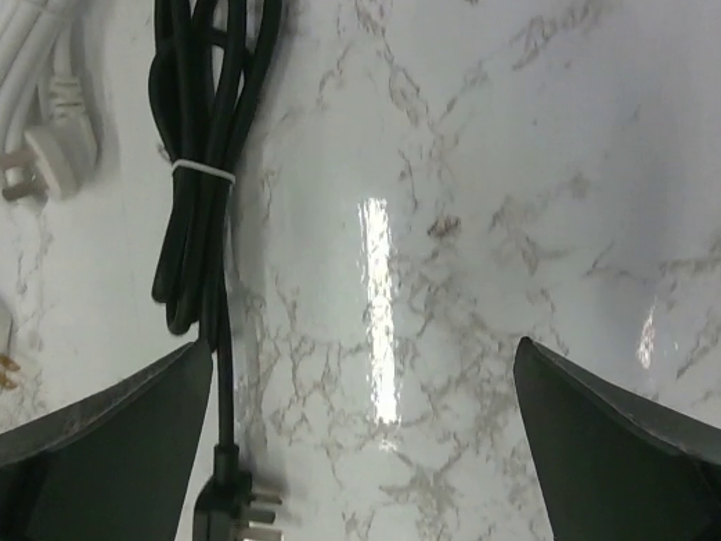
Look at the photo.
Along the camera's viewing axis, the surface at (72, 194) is 26cm out.
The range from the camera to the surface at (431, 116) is 20cm.
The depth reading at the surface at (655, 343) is 19cm.
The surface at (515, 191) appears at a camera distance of 20cm.
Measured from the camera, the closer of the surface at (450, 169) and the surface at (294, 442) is the surface at (450, 169).
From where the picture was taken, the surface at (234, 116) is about 22cm away.
